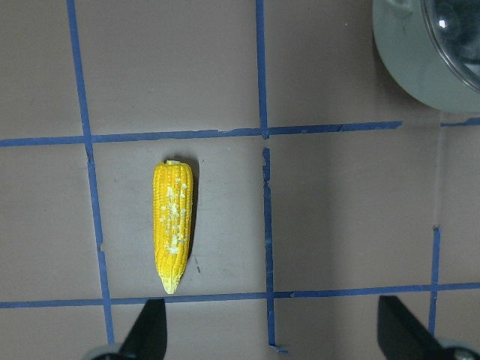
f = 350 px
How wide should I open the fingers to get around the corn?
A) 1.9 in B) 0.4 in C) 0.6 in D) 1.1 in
A
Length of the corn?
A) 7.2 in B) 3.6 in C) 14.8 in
A
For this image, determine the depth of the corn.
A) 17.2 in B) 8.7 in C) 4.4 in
A
